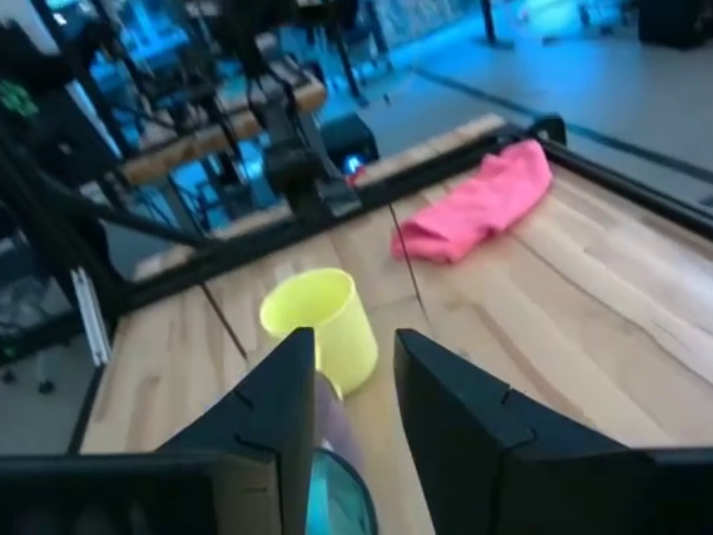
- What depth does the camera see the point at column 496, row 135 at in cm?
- 84.3 cm
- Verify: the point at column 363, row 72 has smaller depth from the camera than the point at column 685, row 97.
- No
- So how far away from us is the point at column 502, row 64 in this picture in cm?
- 381.1 cm
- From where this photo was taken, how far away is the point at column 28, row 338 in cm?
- 80.8 cm
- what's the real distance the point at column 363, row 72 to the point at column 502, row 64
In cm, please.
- 134.3 cm
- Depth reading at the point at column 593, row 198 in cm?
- 64.1 cm
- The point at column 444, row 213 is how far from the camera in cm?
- 69.9 cm
